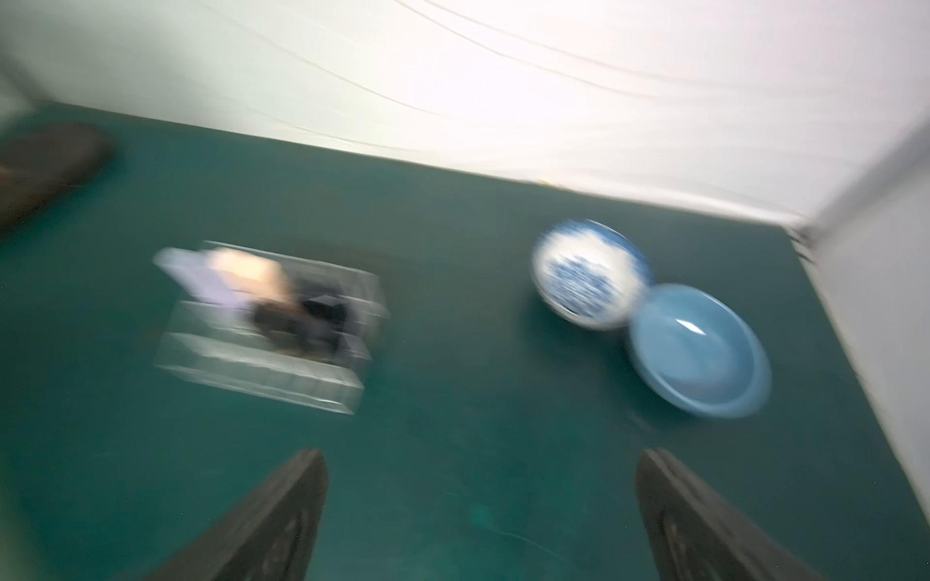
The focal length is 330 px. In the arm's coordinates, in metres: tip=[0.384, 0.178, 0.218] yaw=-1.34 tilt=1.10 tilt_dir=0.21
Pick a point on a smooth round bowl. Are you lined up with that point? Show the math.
Smooth round bowl: at (695, 347)
Going straight down, the gripper lands at: (461, 515)
Offset right in the picture ≈ 0.237 m
Offset up in the picture ≈ 0.138 m
Picture right, in the arm's axes = (cos(yaw), sin(yaw)) = (cos(-1.34), sin(-1.34)) = (0.229, -0.973)
Picture up, in the arm's axes = (-sin(yaw), cos(yaw)) = (0.973, 0.229)
Move = offset right · picture right + offset up · picture up = 0.237 · (0.229, -0.973) + 0.138 · (0.973, 0.229) = (0.189, -0.199) m
Target = tip + move = (0.384, 0.178) + (0.189, -0.199) = (0.573, -0.021) m
Length of the move = √(0.189² + (-0.199)²) = 0.274 m
Lined up (within 0.02 m)? 0.274 ≥ 0.02, so no
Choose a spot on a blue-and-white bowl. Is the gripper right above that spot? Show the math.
Blue-and-white bowl: at (592, 273)
Going straight down, the gripper lands at: (461, 515)
Offset right in the picture ≈ 0.138 m
Offset up in the picture ≈ 0.212 m
Picture right, in the arm's axes = (cos(yaw), sin(yaw)) = (cos(-1.34), sin(-1.34)) = (0.229, -0.973)
Picture up, in the arm's axes = (-sin(yaw), cos(yaw)) = (0.973, 0.229)
Move = offset right · picture right + offset up · picture up = 0.138 · (0.229, -0.973) + 0.212 · (0.973, 0.229) = (0.238, -0.086) m
Target = tip + move = (0.384, 0.178) + (0.238, -0.086) = (0.622, 0.092) m
Length of the move = √(0.238² + (-0.086)²) = 0.253 m
Lined up (within 0.02 m)? 0.253 ≥ 0.02, so no
